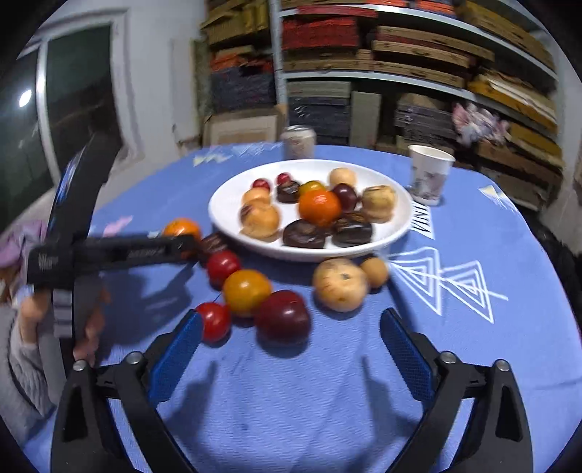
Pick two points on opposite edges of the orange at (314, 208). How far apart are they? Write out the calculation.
True span ≈ 4.4 cm
Opposite edges: (298, 208), (341, 208)
Span in pixels = 341 − 298 = 43 px
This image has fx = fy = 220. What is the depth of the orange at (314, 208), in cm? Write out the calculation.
Distance from the camera = focal length × true span / span in pixels = 220 × 4.4 / 43 = 22.5 cm
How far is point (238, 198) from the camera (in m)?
0.31
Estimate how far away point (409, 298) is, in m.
0.17
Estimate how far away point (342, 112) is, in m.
1.13
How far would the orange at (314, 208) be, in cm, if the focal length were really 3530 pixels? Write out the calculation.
Distance from the camera = focal length × true span / span in pixels = 3530 × 4.4 / 43 = 361.2 cm
